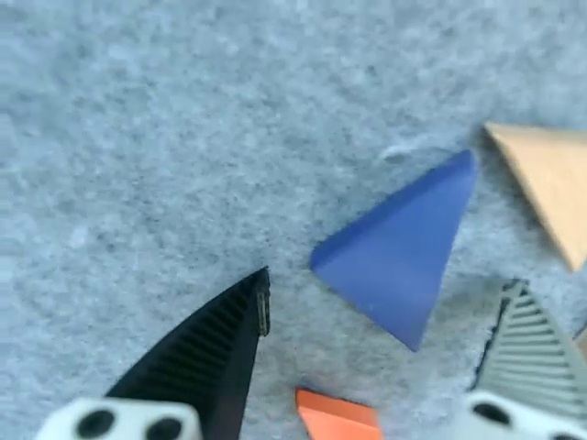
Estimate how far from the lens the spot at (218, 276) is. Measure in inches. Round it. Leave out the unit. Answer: 5
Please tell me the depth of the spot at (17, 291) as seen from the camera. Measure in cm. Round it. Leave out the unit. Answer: 13
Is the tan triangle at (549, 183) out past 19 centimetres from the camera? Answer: no
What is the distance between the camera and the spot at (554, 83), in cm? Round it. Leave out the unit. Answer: 8
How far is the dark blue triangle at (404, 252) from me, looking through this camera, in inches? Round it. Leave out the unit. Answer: 4
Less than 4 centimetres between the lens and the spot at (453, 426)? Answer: no
